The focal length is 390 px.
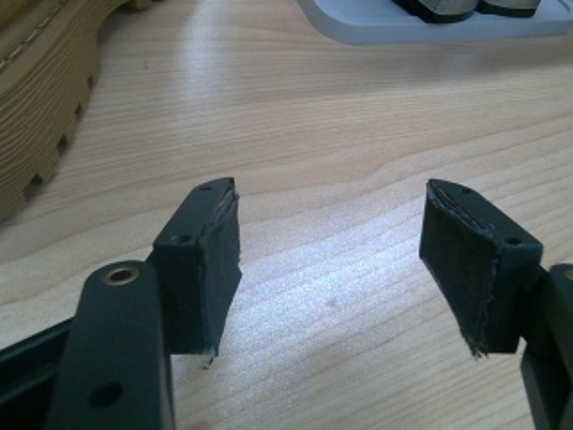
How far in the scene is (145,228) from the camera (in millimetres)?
143

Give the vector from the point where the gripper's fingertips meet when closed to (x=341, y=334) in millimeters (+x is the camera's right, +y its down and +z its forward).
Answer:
(9, 46, 28)

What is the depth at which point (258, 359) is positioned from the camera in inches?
4.98

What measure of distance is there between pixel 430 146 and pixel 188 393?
15.8cm

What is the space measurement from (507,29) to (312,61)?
164 mm

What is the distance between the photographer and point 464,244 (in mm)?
85

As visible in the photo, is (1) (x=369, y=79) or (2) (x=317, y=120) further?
(1) (x=369, y=79)

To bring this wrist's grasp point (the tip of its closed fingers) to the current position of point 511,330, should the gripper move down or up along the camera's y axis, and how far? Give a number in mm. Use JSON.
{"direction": "down", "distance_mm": 29}

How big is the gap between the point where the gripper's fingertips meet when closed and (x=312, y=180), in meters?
0.063

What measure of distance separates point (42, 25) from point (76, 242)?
6.8cm

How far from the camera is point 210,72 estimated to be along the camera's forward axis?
0.192 meters

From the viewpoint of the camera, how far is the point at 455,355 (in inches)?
5.50

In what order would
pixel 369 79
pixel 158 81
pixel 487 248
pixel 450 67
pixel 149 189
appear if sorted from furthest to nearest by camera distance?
pixel 450 67, pixel 369 79, pixel 158 81, pixel 149 189, pixel 487 248

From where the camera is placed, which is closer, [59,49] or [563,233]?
[59,49]

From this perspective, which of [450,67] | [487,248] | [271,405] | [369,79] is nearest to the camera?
[487,248]

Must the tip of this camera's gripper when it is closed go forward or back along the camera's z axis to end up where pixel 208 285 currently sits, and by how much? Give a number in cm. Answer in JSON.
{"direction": "back", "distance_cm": 2.5}

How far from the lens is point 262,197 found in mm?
159

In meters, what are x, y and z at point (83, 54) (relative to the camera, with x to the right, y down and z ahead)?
(-0.078, -0.062, 0.152)

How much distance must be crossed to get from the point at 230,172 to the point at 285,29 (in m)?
0.110

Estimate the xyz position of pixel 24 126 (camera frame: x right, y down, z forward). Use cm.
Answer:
(-7.8, -2.7, 11.9)

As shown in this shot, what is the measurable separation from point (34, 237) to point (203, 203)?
0.076 meters

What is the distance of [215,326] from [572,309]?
0.223 feet

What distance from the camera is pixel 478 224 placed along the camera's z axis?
0.269 ft

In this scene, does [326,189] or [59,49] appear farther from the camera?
[326,189]

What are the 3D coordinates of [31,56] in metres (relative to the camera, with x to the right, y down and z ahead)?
(-0.076, -0.047, 0.118)

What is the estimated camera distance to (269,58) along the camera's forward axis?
0.680 feet

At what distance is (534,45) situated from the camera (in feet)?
0.917
